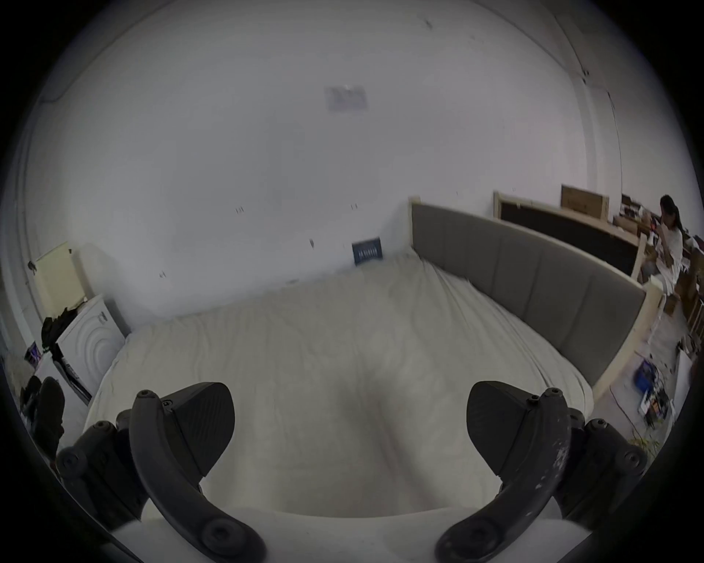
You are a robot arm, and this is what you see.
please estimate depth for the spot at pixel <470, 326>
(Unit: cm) The camera sees the spot at pixel <470, 326> at a depth of 58.8 centimeters.
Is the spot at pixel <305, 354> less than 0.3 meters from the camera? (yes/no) No
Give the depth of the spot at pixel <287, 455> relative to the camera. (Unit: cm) Along the camera's viewing axis, the spot at pixel <287, 455> is 35.1 centimeters out.
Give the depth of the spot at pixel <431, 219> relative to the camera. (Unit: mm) The depth of the spot at pixel <431, 219> is 952 millimeters.
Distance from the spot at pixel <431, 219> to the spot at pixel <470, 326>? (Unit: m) The 3D distance between the spot at pixel <470, 326> and the spot at pixel <431, 219> comes to 0.579 meters.
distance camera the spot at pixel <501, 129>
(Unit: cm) From the viewpoint of this photo, the spot at pixel <501, 129> is 109.1 centimeters away.
